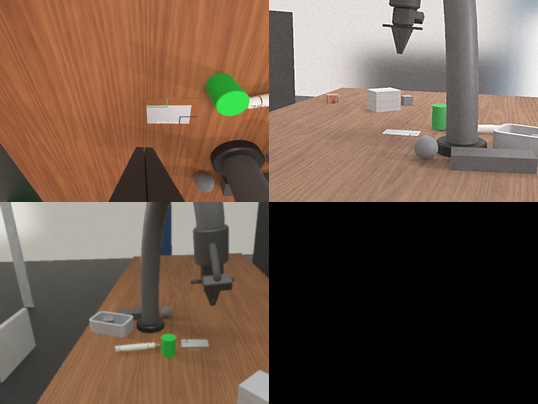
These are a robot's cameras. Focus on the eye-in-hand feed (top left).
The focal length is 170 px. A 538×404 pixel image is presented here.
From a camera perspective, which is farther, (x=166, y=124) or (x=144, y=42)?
(x=166, y=124)

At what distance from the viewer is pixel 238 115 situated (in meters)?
0.274

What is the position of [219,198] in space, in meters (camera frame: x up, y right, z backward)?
(-0.247, 0.216, -0.420)

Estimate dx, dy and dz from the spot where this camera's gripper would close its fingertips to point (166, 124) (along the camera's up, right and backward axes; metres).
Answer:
(-0.009, 0.051, -0.191)

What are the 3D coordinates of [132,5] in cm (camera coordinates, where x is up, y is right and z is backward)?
(11.6, -0.2, -20.1)

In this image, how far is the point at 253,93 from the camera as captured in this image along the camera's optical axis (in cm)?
24.9

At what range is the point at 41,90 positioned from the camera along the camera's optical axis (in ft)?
0.941

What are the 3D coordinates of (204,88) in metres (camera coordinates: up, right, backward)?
(0.018, 0.108, -0.254)

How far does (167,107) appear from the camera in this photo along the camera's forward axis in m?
0.278

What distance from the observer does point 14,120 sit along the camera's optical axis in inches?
13.25

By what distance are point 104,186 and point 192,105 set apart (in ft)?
1.089

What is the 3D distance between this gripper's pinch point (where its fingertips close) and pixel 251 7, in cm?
20.6

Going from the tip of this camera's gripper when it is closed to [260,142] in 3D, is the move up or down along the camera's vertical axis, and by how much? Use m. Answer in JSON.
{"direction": "down", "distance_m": 0.043}

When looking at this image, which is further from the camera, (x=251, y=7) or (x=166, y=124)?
(x=166, y=124)

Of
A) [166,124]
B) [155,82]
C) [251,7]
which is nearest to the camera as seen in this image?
[251,7]

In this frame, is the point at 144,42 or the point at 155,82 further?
the point at 155,82

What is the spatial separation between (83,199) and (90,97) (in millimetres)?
376

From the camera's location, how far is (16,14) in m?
0.221

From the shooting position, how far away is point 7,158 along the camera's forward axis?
1.752 meters

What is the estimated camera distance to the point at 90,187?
456 millimetres

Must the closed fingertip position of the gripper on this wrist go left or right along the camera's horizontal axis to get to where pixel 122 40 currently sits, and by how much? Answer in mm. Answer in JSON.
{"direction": "left", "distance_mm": 23}

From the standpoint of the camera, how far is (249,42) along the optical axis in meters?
0.211

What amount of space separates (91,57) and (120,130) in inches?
5.81

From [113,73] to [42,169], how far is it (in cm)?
35.0

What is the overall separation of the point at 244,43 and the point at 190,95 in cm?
9.7

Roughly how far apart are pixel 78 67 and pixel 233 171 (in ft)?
1.017

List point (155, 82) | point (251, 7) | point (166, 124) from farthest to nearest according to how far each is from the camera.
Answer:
point (166, 124) > point (155, 82) > point (251, 7)
